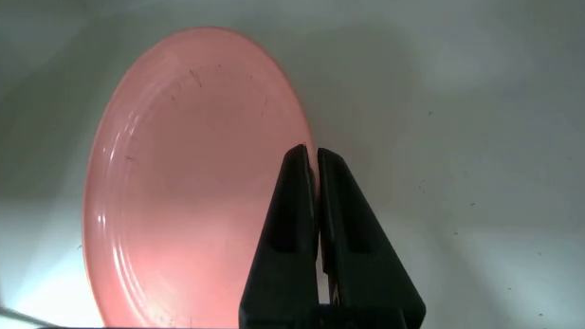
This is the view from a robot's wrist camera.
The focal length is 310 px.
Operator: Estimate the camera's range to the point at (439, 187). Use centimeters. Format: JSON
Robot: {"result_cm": 17.0}
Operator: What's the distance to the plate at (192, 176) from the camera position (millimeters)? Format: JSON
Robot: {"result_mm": 169}
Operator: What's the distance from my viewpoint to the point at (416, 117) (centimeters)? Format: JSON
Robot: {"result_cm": 20.6}
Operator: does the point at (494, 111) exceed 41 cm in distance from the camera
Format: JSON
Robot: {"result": false}
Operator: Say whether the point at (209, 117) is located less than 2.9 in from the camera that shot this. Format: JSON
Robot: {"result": false}
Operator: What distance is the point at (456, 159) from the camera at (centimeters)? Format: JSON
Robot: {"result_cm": 17.8}
